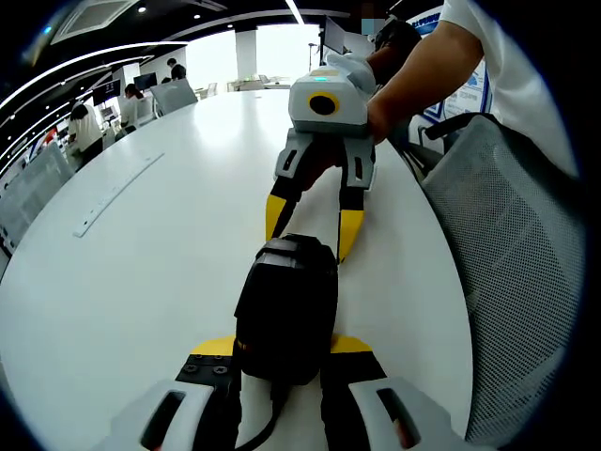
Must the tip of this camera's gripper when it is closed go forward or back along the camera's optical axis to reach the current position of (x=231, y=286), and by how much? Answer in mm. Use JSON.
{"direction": "forward", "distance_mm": 56}

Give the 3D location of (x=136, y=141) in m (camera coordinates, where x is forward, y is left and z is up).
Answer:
(0.540, 0.601, 0.382)

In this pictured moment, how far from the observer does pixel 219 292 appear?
16.6 cm

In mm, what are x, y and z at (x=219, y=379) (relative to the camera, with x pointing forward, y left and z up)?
(62, 28, -56)

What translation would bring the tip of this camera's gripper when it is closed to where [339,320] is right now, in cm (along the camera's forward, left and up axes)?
(3.6, -3.8, -0.9)

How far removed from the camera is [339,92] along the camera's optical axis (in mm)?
131

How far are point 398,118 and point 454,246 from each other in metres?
0.210

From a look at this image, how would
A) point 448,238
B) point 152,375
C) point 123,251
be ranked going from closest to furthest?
point 152,375 < point 123,251 < point 448,238

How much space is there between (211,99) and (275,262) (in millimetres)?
1570

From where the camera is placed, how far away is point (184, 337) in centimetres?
13.5

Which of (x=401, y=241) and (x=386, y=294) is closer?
(x=386, y=294)

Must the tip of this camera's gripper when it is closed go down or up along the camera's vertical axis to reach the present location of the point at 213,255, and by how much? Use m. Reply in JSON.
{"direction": "up", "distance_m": 0.042}

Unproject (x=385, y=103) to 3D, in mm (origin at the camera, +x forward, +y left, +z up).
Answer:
(214, -138, 194)

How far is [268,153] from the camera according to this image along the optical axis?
0.357m

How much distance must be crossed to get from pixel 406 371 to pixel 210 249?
0.220 m

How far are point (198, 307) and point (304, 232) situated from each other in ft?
0.437

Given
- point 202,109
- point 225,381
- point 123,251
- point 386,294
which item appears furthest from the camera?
point 202,109

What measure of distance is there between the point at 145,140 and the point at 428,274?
865 millimetres

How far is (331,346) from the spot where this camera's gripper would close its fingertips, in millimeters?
33

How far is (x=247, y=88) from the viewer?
3797 mm

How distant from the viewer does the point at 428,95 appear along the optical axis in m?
0.187

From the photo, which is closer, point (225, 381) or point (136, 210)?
point (225, 381)

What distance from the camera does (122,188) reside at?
29.6 centimetres

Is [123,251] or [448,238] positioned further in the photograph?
[448,238]

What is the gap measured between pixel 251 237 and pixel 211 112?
0.810m

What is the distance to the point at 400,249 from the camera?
203 mm

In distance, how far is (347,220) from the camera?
177 millimetres
